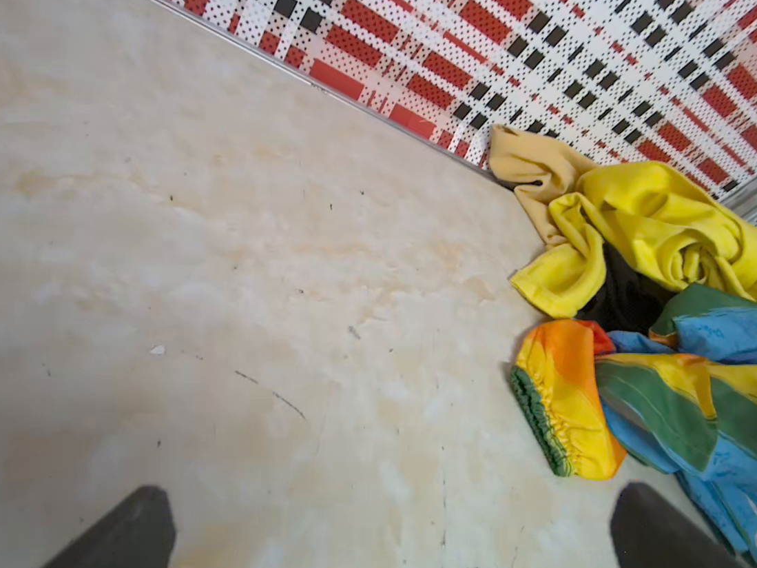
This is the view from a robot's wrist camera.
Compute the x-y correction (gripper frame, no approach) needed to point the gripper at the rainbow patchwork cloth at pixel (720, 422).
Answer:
Right: 0.297 m / down: 0.225 m
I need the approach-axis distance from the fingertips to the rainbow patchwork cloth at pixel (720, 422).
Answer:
0.238 m
